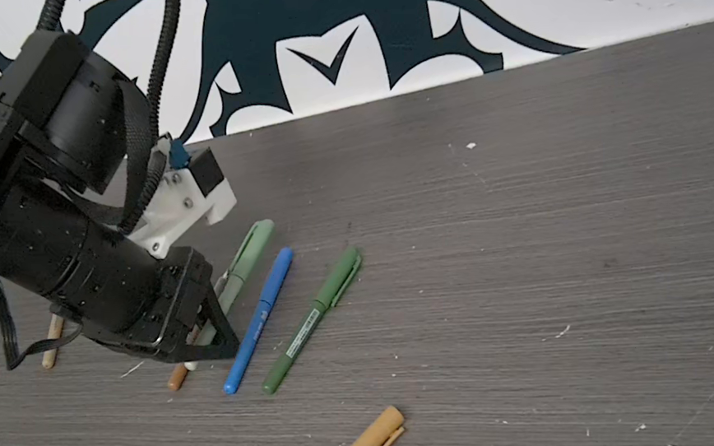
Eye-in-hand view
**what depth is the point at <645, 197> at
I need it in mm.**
approximately 438mm

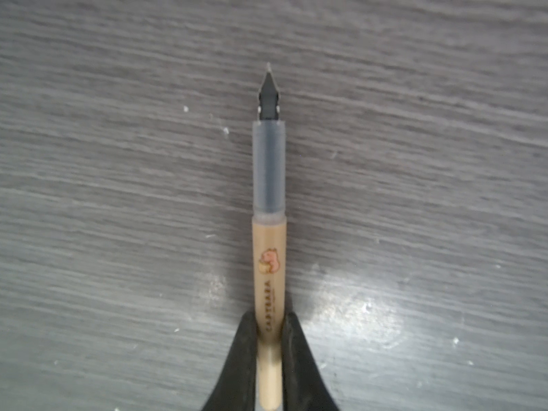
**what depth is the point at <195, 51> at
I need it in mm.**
approximately 71mm

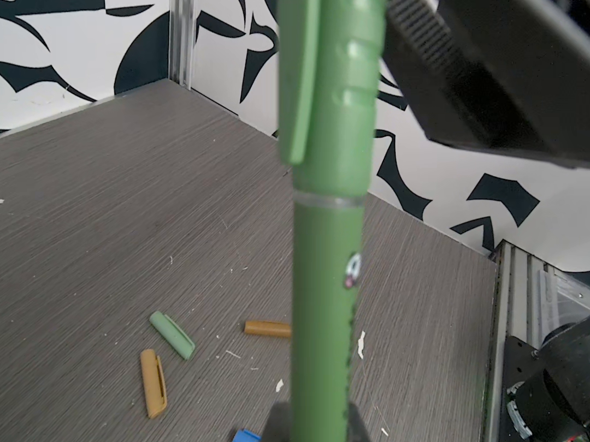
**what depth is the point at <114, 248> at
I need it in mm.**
approximately 444mm

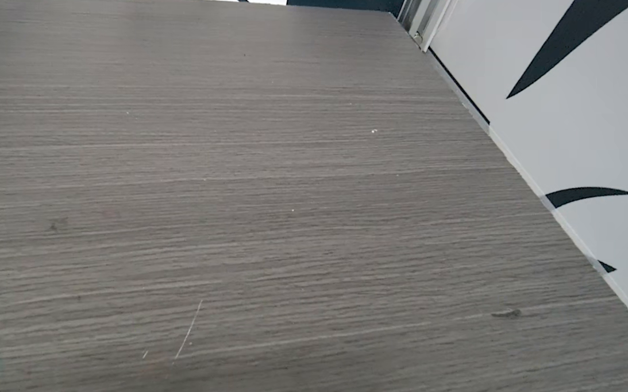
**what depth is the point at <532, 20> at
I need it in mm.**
approximately 386mm

